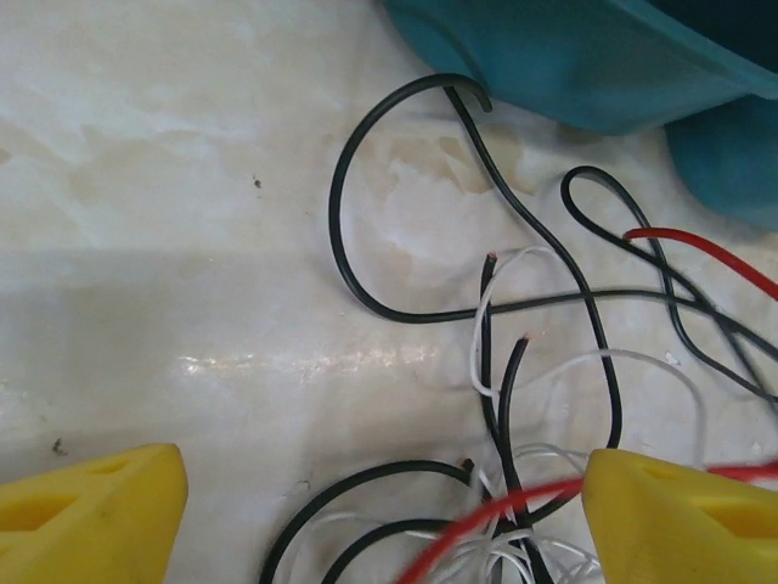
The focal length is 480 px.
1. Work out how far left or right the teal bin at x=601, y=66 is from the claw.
right 2.5 in
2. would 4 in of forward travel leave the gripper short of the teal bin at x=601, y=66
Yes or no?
no
